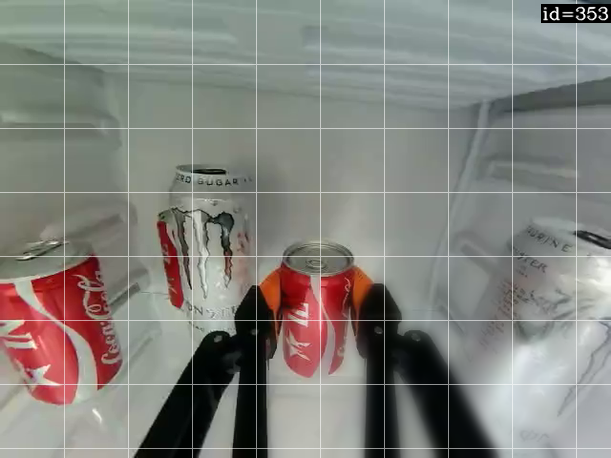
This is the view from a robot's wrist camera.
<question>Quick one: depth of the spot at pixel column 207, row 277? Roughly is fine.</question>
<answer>166 millimeters</answer>
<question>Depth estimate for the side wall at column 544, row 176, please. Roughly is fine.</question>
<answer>176 millimeters</answer>
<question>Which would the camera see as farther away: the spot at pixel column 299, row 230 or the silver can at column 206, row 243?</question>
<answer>The spot at pixel column 299, row 230</answer>
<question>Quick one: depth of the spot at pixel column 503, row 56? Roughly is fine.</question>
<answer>96 millimeters</answer>
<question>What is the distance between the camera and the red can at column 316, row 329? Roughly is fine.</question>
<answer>164 millimeters</answer>
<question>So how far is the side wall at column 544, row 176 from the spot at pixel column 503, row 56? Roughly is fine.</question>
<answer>131 millimeters</answer>
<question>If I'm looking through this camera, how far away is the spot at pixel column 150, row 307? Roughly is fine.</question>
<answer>292 millimeters</answer>
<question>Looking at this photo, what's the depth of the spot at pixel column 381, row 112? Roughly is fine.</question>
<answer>221 millimeters</answer>
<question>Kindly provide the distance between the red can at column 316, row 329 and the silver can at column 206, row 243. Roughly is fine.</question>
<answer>98 millimeters</answer>
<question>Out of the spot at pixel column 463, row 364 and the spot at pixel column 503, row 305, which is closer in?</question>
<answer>The spot at pixel column 503, row 305</answer>
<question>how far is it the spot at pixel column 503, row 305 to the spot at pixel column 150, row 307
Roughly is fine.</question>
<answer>362 millimeters</answer>
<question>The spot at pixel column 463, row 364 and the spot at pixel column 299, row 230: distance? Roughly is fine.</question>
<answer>189 millimeters</answer>
